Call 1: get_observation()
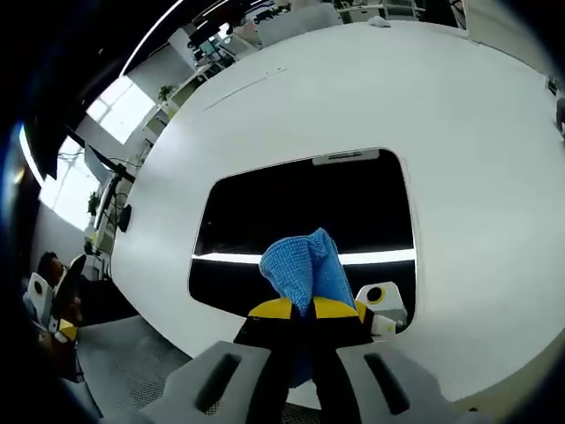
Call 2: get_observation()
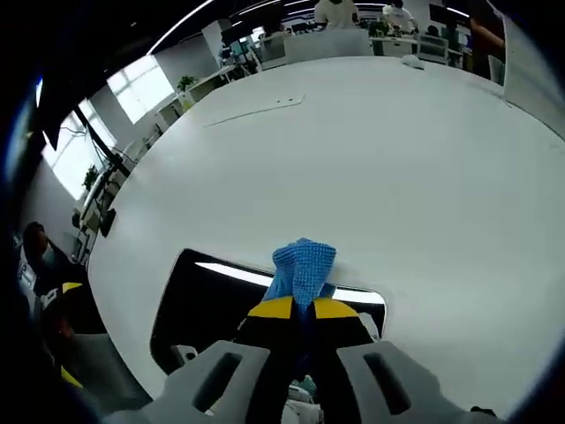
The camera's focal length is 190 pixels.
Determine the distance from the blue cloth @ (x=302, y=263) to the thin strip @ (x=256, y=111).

40.9 cm

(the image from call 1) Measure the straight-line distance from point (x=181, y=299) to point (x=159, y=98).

478.9 cm

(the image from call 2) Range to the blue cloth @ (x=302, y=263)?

10.2 cm

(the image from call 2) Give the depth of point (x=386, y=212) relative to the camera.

16.0 cm

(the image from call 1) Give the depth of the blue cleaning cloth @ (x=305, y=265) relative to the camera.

10.1 cm

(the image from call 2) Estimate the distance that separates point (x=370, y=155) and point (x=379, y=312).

17.7 cm

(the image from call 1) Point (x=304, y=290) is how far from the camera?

9.4 cm

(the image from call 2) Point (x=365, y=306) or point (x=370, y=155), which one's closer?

point (x=365, y=306)

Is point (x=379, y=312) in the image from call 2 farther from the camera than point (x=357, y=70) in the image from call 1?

no

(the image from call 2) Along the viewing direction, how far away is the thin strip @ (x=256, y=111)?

39.1 cm

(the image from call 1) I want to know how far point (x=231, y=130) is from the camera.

30.4 cm

